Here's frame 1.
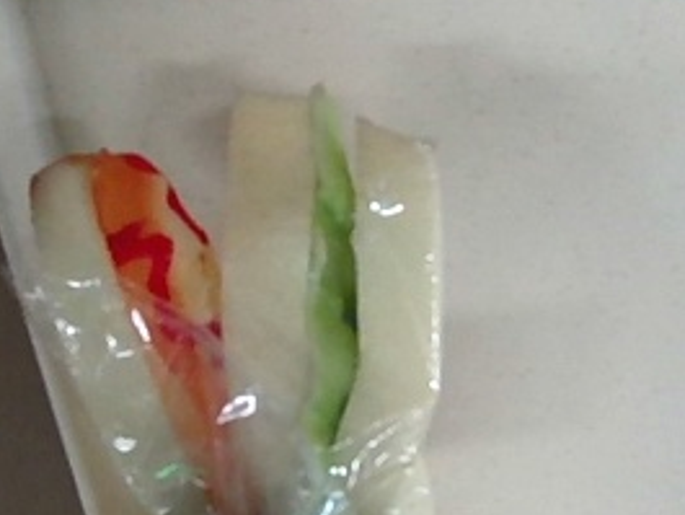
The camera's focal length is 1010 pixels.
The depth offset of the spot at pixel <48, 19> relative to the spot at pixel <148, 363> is 32 mm.
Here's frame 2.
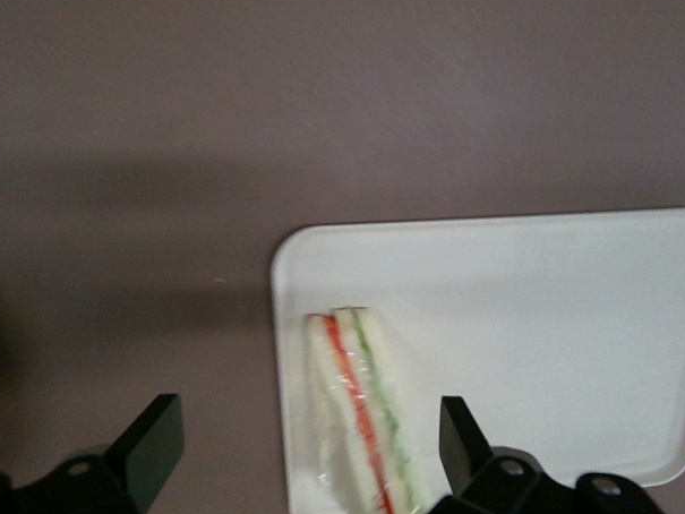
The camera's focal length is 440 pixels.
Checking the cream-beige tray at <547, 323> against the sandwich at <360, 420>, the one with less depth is the sandwich.
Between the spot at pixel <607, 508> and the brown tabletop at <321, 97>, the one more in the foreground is the spot at pixel <607, 508>.
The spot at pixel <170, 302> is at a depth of 306 mm.
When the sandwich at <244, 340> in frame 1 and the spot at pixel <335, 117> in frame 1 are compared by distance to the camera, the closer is the sandwich at <244, 340> in frame 1.
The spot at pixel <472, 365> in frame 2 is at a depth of 352 mm.
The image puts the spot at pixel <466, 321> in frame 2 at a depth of 341 mm.
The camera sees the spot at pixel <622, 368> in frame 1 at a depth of 202 mm.
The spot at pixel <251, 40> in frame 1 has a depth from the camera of 168 mm.
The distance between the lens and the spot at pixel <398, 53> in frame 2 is 285 mm.
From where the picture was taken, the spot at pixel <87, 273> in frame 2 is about 292 mm away.
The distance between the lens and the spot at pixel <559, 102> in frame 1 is 175 mm.
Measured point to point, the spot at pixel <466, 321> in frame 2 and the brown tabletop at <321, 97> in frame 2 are 197 mm apart.
